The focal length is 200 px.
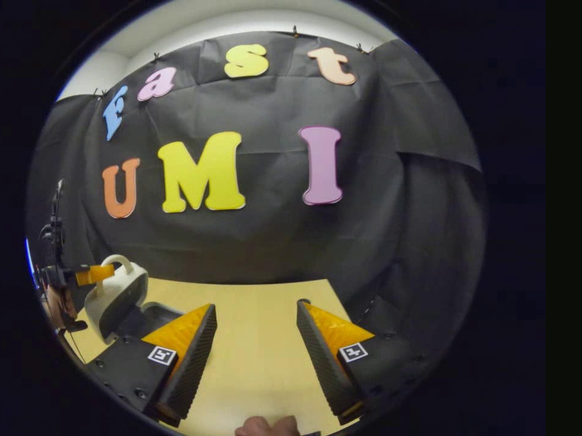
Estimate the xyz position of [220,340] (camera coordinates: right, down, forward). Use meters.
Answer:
(-0.203, 0.435, 0.483)

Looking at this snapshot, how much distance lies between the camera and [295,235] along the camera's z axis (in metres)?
0.789

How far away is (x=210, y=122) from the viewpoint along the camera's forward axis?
2.123 ft

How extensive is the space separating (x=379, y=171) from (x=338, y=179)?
201mm

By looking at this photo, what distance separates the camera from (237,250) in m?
0.776

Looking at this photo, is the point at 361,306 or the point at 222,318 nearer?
the point at 222,318

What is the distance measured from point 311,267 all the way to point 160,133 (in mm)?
912

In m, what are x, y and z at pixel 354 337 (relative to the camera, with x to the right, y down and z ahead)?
(0.040, 0.072, 0.088)

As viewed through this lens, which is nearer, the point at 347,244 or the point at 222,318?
the point at 222,318

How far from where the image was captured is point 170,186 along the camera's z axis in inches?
27.05

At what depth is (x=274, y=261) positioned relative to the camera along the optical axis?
2.657 feet

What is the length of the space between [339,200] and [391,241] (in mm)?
358

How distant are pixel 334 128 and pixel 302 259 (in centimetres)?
61.6

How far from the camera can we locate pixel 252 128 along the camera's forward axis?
67.3 cm

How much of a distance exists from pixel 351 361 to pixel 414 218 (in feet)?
3.073

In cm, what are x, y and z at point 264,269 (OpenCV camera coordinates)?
(-10.7, 24.7, 81.6)

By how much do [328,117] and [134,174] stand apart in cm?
84.7

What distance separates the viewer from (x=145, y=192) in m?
0.679

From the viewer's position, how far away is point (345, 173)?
75.4 centimetres

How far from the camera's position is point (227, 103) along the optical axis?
0.637 metres

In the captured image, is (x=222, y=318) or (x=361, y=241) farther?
(x=361, y=241)
